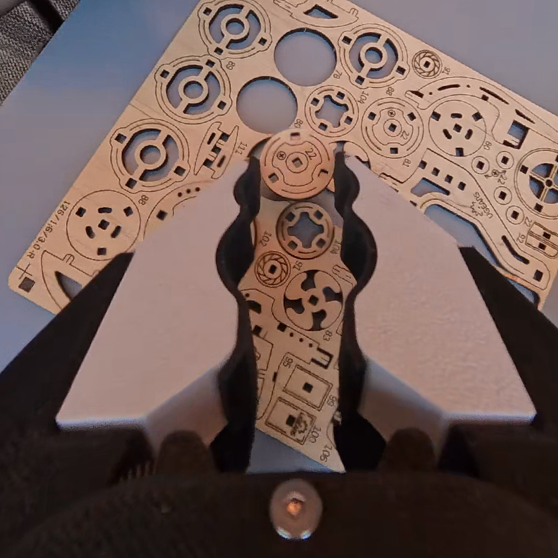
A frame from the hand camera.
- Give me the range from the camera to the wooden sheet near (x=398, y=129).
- 173mm
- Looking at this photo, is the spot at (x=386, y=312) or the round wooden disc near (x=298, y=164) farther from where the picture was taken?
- the round wooden disc near (x=298, y=164)
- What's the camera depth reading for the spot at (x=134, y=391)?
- 72mm
